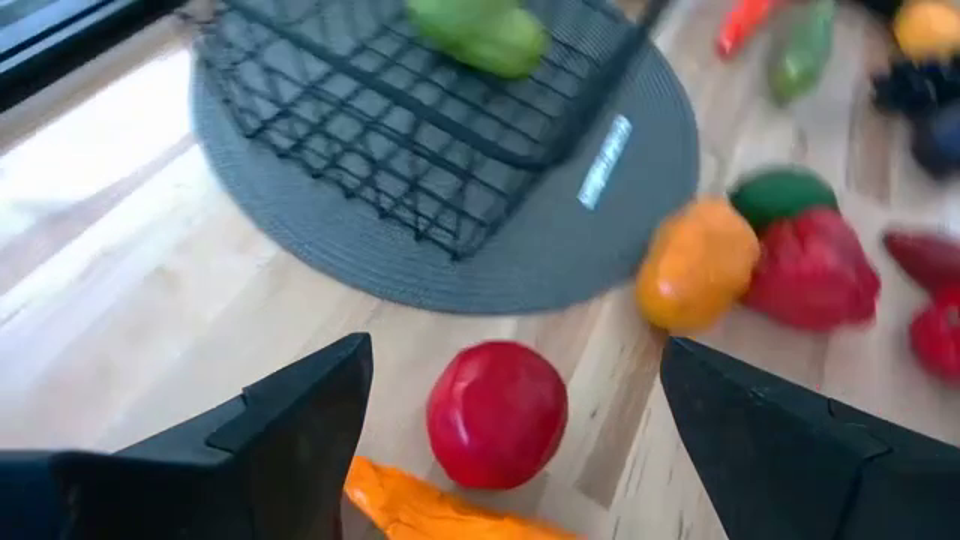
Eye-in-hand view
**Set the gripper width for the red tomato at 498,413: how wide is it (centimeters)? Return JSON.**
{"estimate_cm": 6.0}

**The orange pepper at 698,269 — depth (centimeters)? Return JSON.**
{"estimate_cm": 26.0}

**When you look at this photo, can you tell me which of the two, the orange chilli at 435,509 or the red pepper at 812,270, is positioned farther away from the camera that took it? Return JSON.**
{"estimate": "red pepper"}

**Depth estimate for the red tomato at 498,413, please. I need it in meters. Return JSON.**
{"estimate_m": 0.198}

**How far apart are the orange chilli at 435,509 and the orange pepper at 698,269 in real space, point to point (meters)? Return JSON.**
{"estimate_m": 0.178}

